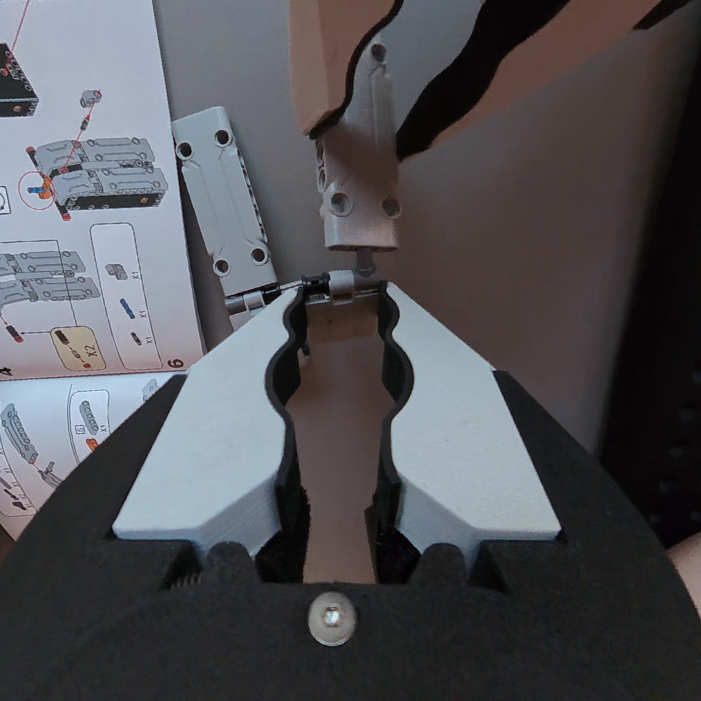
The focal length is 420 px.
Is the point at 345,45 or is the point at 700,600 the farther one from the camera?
point at 700,600
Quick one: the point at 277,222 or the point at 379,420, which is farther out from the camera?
point at 379,420
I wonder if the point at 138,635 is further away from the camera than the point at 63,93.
no
